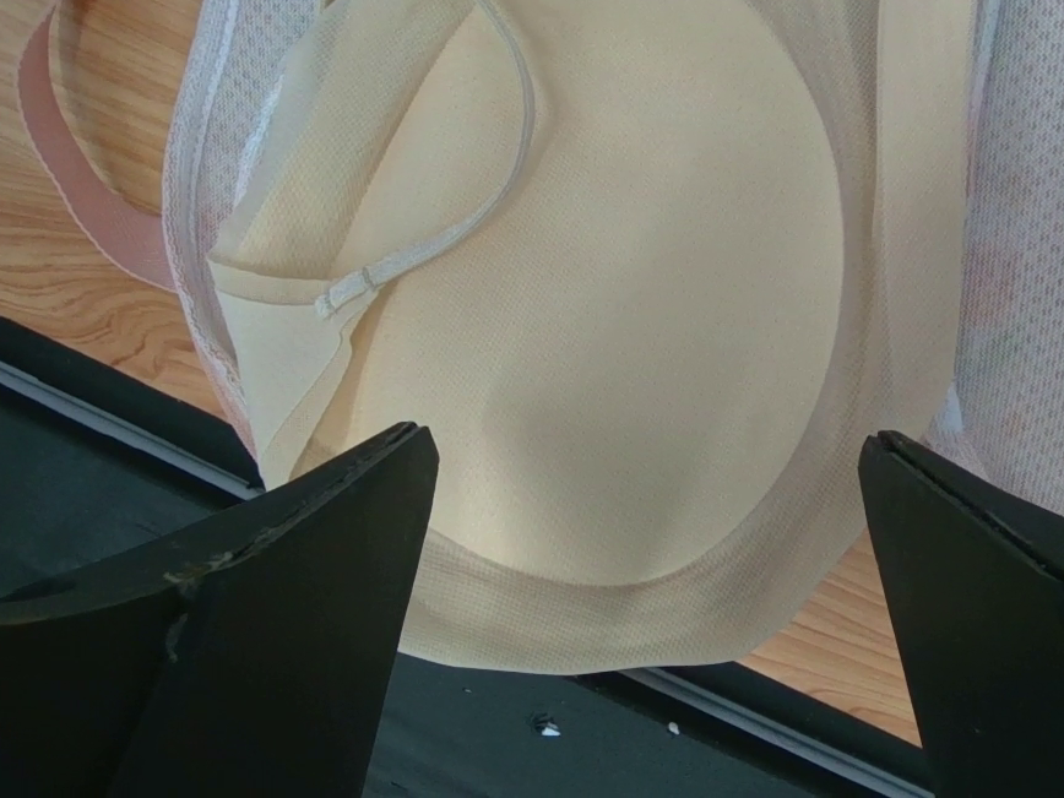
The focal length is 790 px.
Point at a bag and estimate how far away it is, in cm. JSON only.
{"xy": [563, 177], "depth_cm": 16.1}
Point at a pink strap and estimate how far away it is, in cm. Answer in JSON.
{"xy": [121, 229], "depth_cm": 22.5}
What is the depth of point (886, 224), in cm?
15.9
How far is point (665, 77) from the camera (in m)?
0.16
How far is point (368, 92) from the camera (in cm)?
17.0
